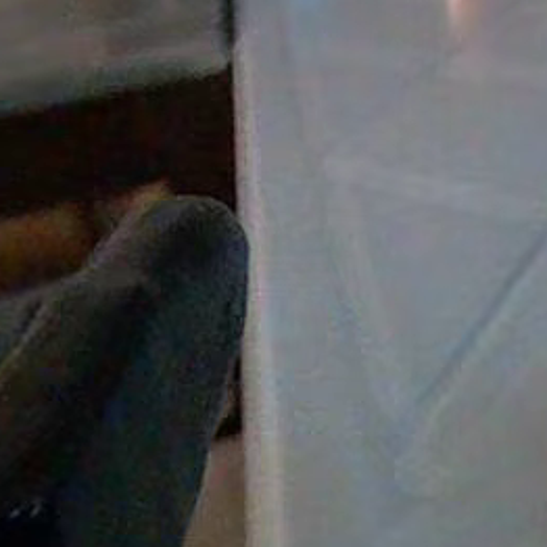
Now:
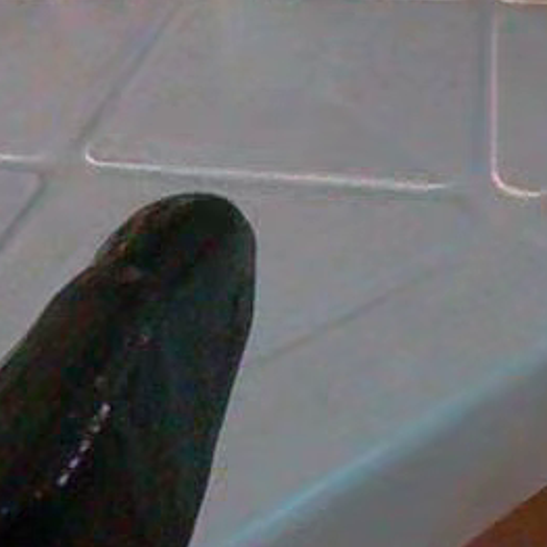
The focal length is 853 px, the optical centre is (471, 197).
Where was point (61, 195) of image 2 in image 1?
out of view
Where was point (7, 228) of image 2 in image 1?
[515, 264]
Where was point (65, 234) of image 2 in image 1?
out of view
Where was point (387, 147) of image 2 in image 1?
out of view
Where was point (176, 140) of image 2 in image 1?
out of view
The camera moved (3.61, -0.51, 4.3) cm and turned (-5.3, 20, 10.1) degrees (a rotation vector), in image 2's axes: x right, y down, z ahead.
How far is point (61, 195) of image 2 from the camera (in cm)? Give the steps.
Same point in image 1: out of view, so can't triangulate
Depth ≈ 20.4 cm
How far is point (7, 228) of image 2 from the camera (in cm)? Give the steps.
Same point in image 1: (515, 264)
Lens distortion: small
With the camera's turn undone = (515, 264) rotated by (5.3, -20, -10.1) degrees = (216, 204)
Shift in x = 216 - 7 = 209 px
Pixels from centre = 216 - 471 = -255 px
Depth = (focal length × move right - pixels from centre × move ahead) / shift = (853 × 3.61 - (-255) × 4.3) / 209 = (3079.33 - (-1096.5)) / 209 = 4175.83 / 209 = 20.0 cm
